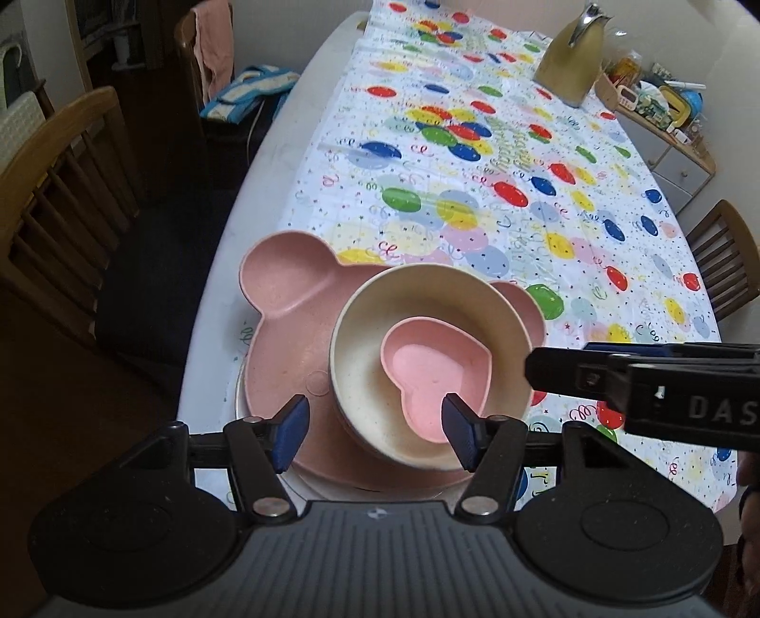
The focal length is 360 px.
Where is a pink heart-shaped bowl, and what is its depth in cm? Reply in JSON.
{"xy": [437, 376], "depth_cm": 21.9}
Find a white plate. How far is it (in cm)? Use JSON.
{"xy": [240, 397], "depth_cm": 24.0}
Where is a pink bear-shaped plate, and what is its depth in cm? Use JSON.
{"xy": [290, 342], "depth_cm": 25.4}
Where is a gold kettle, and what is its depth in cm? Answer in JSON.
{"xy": [570, 62], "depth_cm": 56.7}
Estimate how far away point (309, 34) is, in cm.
90.1
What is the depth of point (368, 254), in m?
0.348
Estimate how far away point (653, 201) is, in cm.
53.4
